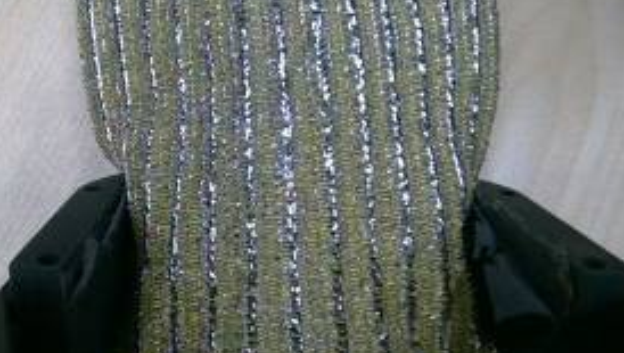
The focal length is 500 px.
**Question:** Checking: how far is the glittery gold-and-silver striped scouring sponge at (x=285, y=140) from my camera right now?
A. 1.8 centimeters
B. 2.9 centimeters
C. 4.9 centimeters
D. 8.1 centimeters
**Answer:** D. 8.1 centimeters

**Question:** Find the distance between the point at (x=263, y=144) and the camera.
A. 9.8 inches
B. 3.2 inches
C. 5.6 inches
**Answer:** B. 3.2 inches

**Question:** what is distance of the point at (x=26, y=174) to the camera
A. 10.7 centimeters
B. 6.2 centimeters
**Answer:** A. 10.7 centimeters

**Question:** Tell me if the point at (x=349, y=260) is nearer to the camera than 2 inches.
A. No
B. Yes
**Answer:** A. No

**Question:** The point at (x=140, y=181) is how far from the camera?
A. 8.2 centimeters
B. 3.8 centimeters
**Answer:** A. 8.2 centimeters

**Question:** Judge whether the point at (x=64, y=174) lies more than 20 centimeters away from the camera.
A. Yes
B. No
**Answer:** B. No

